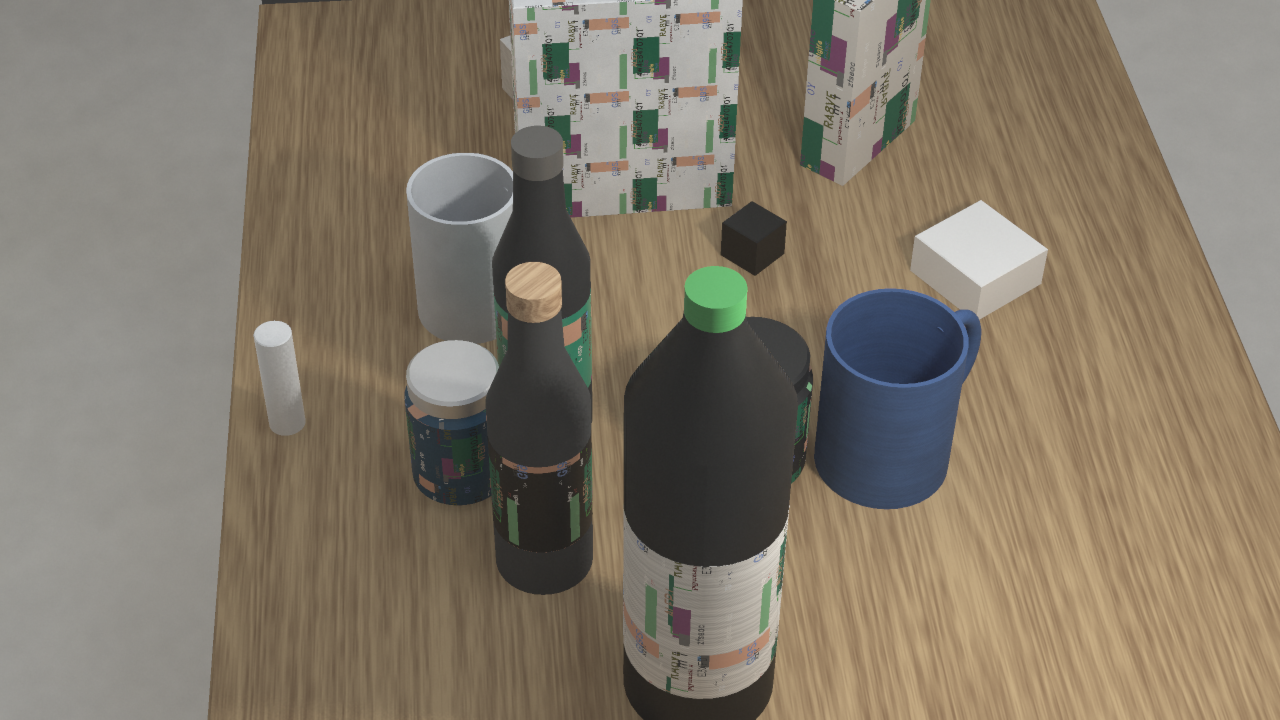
Could you estimate how far the box located at (978, 259) is from the camera? A rough figure will do.
5 feet
Does the mug located at (458, 246) appear closer to the camera than the spot at pixel (719, 475) in this picture? True or false?
false
Need to know if the jar located at (450, 421) is further from the camera than the spot at pixel (782, 107). True or false?
false
